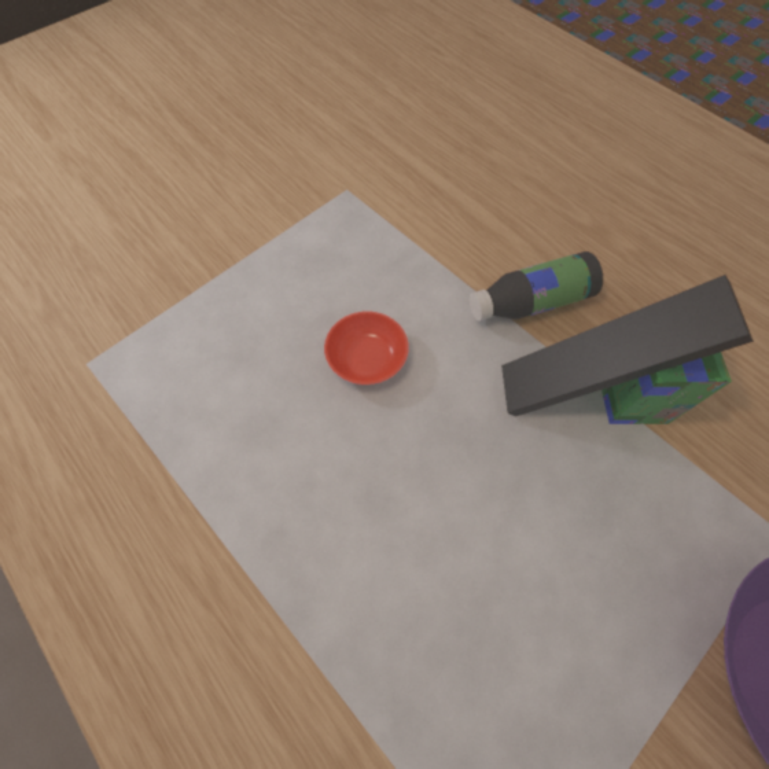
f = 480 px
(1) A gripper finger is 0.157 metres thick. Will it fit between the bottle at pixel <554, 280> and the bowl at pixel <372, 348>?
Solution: No.
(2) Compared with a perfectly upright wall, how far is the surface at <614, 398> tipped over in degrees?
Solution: 0°.
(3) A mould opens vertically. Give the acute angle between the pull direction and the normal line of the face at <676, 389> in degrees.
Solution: 89°.
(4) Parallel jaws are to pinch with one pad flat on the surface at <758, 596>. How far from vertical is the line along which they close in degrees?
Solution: 50°.
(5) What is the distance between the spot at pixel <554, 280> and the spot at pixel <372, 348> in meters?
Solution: 0.198 metres.
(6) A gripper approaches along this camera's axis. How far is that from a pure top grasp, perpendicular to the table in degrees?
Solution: 26°.
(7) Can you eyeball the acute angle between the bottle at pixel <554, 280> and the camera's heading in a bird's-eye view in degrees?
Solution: 72°.
